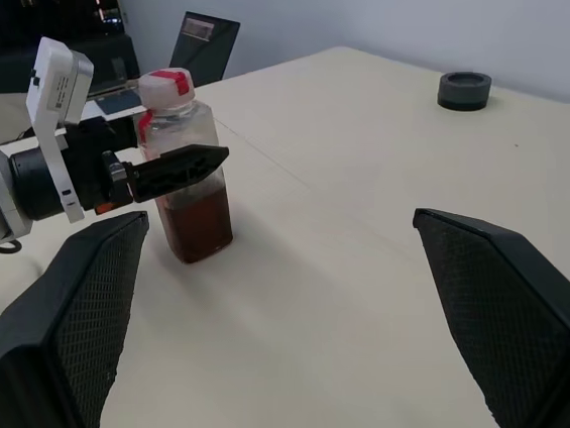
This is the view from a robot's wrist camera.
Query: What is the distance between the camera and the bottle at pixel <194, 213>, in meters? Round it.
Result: ~0.33 meters
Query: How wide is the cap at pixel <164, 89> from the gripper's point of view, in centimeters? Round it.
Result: ~4 centimeters
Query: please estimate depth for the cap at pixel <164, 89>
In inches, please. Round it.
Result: ~11 inches
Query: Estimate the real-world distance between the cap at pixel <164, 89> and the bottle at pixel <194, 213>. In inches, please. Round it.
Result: ~4 inches
